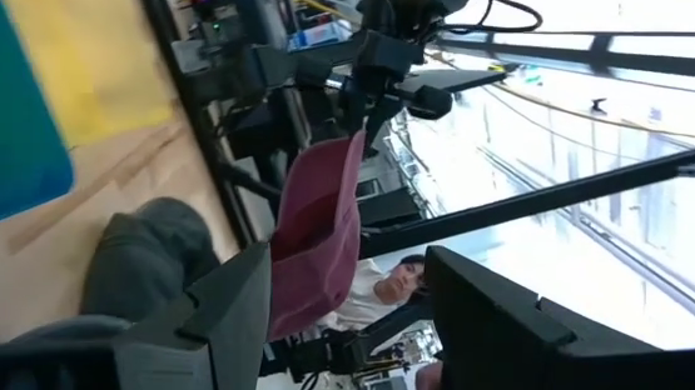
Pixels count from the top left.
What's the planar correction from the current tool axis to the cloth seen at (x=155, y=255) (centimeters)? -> left: 14.0 centimetres and down: 10.4 centimetres
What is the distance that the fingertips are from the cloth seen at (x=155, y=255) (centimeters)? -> 25.9 centimetres
